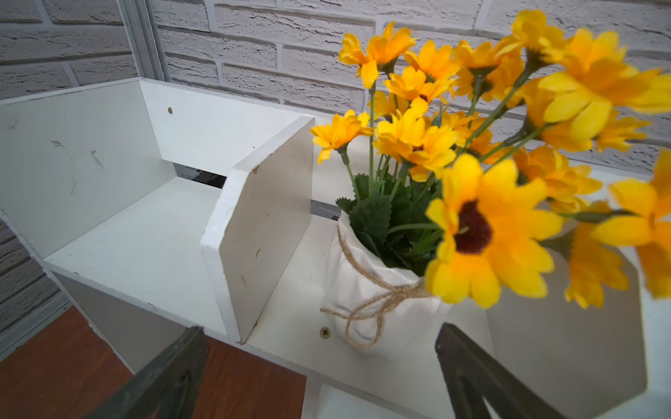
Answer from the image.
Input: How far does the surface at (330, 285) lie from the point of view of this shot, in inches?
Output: 6.5
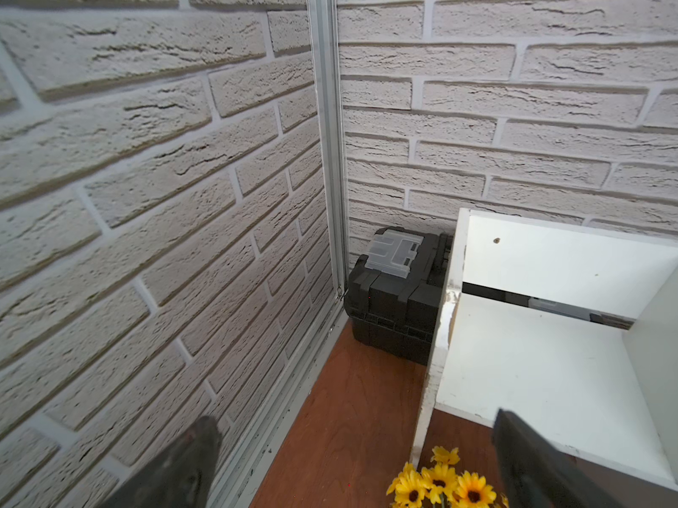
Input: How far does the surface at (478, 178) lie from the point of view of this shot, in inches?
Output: 20.4
